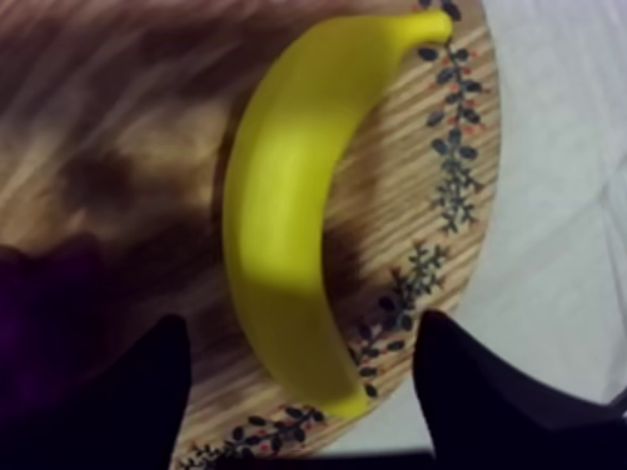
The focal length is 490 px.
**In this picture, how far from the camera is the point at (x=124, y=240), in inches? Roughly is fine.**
The point at (x=124, y=240) sits about 7 inches away.

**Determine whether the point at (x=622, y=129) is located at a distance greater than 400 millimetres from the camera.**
No.

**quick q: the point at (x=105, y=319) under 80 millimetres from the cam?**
No.

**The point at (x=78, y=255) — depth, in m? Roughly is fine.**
I'd estimate 0.16 metres.

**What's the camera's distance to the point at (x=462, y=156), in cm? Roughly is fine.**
It's about 18 centimetres away.

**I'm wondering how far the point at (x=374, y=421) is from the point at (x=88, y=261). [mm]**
roughly 152 millimetres

